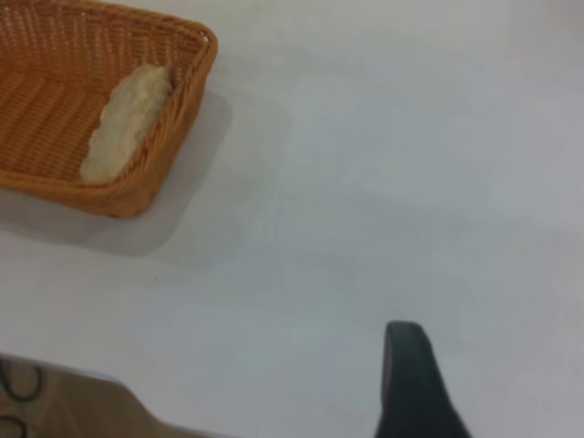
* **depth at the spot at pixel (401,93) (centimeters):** 57.6
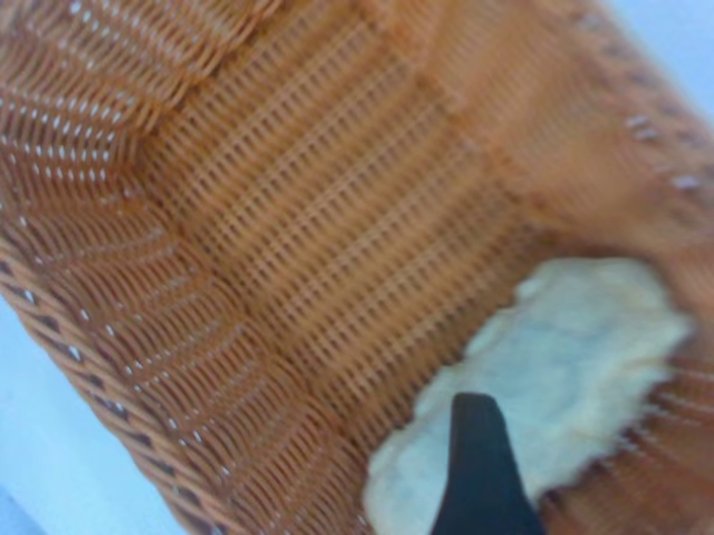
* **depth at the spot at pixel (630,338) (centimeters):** 23.9
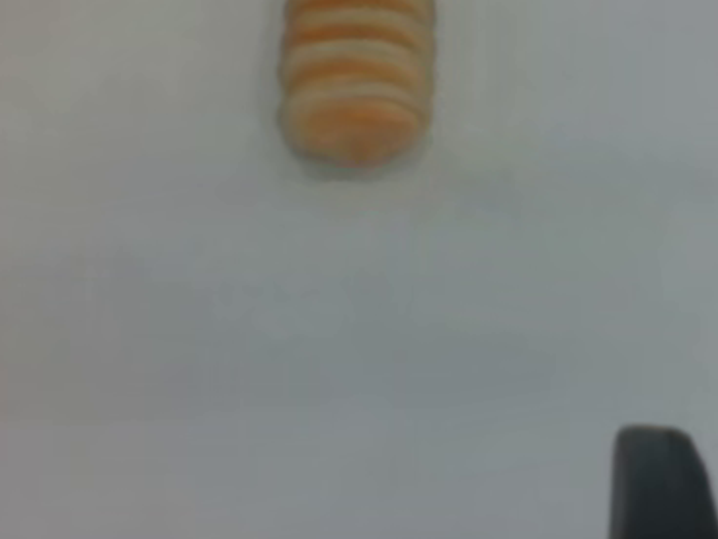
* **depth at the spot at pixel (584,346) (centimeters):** 45.5
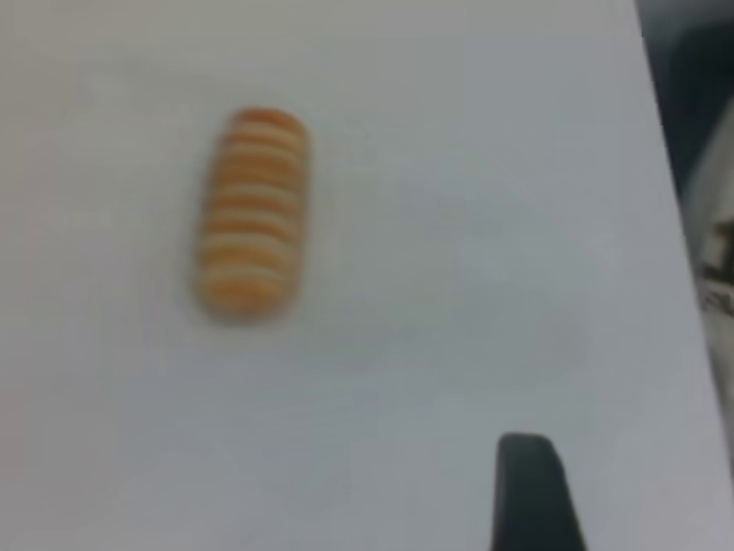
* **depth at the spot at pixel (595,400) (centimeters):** 50.6
